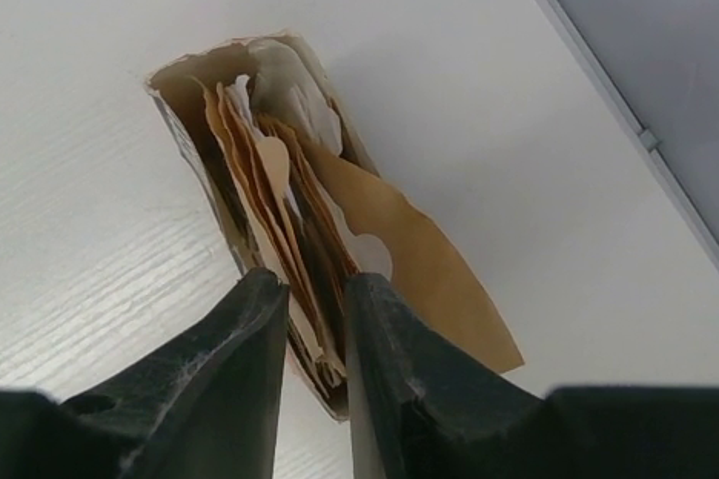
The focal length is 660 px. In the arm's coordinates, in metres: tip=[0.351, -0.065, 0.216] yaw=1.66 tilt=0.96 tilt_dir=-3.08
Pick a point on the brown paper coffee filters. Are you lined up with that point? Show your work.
Brown paper coffee filters: at (294, 186)
Spot straight below the gripper: (311, 283)
Error right in the picture ≈ -0.005 m
Error up in the picture ≈ 0.028 m
Picture right, in the arm's axes = (cos(yaw), sin(yaw)) = (cos(1.66), sin(1.66)) = (-0.089, 0.996)
Picture up, in the arm's axes = (-sin(yaw), cos(yaw)) = (-0.996, -0.089)
Move = error right × picture right + error up × picture up = -0.005 × (-0.089, 0.996) + 0.028 × (-0.996, -0.089) = (-0.027, -0.007) m
Target = tip + move = (0.351, -0.065) + (-0.027, -0.007) = (0.324, -0.072) m
Distance to move = √((-0.027)² + (-0.007)²) = 0.028 m
Lined up (within 0.02 m)? 0.028 ≥ 0.02, so no
